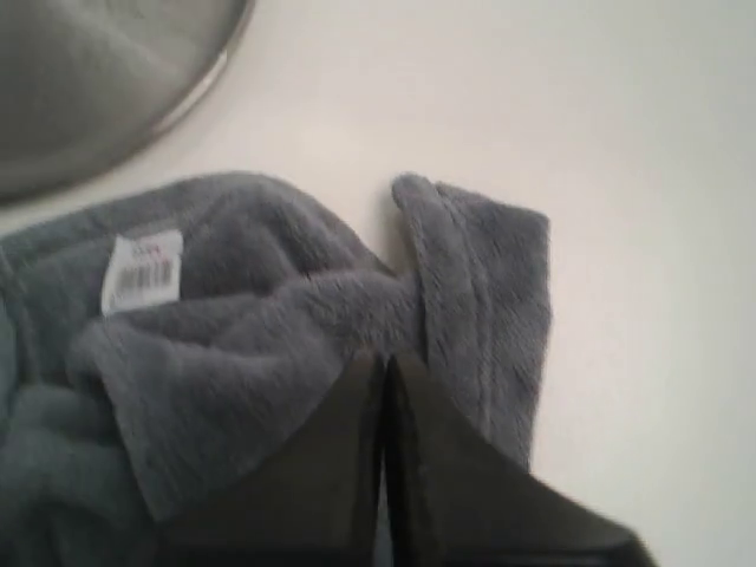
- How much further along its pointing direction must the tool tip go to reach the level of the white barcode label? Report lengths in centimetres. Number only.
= 12.5
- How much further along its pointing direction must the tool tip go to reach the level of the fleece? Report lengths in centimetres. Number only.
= 9.5
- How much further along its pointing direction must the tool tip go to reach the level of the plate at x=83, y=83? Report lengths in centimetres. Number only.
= 20.1
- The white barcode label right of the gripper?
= No.
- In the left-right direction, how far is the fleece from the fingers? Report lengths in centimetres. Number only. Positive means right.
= -4.3
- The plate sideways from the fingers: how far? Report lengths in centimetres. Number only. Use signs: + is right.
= -14.3
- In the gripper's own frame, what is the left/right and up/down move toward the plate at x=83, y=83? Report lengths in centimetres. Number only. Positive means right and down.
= -14.3, -5.4
